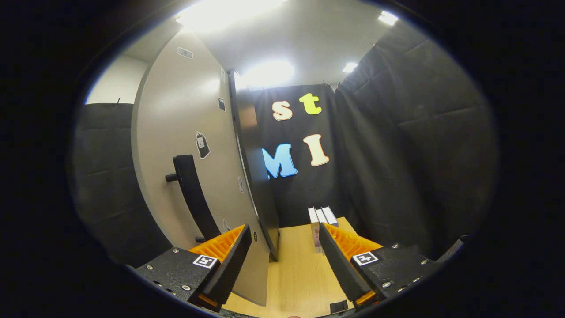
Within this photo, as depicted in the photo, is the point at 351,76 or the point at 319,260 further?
the point at 351,76

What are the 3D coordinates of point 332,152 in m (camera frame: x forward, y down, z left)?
(1.130, -0.113, -0.364)

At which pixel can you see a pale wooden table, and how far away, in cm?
[304,269], 44.0 cm

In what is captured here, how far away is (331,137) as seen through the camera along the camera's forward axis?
114.9 centimetres

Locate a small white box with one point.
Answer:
(321, 219)

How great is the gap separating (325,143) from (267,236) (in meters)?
0.917

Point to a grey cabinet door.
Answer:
(185, 145)

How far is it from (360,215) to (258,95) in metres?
1.442

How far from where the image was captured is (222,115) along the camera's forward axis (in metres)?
0.348

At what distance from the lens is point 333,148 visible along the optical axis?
1134 mm

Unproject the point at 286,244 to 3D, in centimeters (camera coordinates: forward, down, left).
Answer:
(64.7, 47.5, 0.2)

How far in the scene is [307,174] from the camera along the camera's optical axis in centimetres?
111.0

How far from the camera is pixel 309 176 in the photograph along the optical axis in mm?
1109

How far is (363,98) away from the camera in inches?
30.45

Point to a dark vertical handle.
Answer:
(194, 198)

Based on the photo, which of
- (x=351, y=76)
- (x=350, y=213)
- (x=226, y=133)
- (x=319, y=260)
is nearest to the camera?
(x=226, y=133)

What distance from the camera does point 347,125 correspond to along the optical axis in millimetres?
1057

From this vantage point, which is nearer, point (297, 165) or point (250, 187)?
point (250, 187)

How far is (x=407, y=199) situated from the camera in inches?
21.74

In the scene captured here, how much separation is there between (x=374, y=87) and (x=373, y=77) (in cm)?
7.6

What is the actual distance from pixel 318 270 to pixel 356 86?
1.247 m
